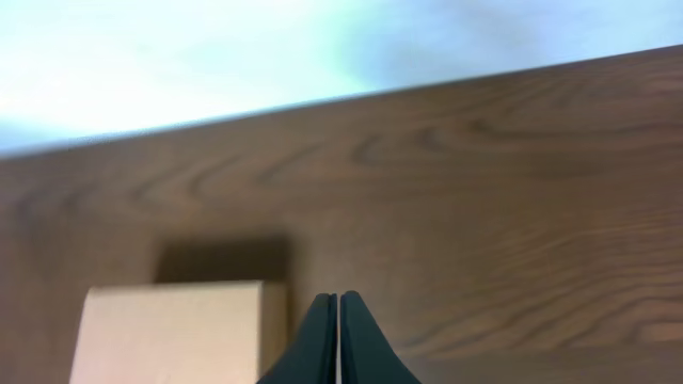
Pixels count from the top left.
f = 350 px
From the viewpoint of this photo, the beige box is 33.8cm away.
